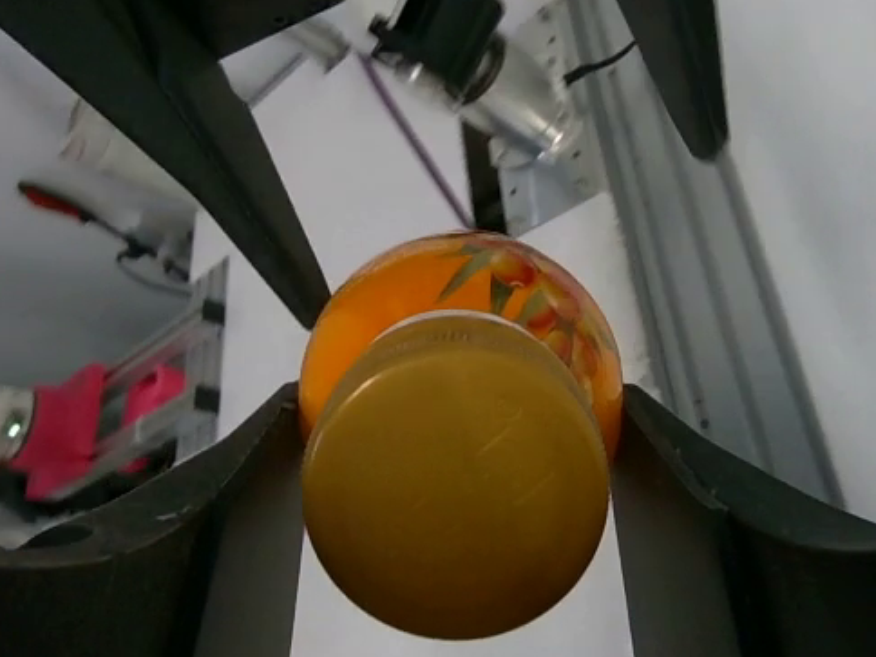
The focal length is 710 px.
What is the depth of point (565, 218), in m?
0.518
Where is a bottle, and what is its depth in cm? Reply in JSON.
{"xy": [464, 373], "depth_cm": 9.2}
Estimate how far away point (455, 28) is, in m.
0.443
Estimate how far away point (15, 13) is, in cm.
12.4
